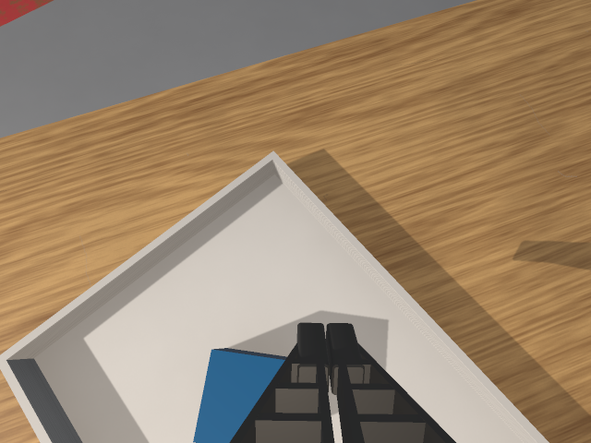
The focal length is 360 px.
Is it the case that the cube at pixel (x=232, y=391) is closer to the camera than point (x=115, y=425)? (yes/no)
Answer: yes
How far from the cube at pixel (x=232, y=391) is the tray at pixel (x=244, y=301) in centimetres?
Answer: 5.7cm
Which is closest to the camera between point (x=162, y=1) and point (x=251, y=190)?
Answer: point (x=251, y=190)
is the tray at pixel (x=244, y=301) closer than 40cm to the camera
(yes/no)
Answer: yes
